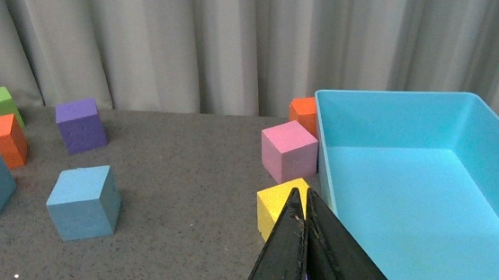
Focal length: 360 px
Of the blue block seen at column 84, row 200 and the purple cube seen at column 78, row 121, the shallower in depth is the blue block.
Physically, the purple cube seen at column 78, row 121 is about 0.084 m in length.
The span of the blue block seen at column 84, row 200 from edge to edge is 0.083 m.
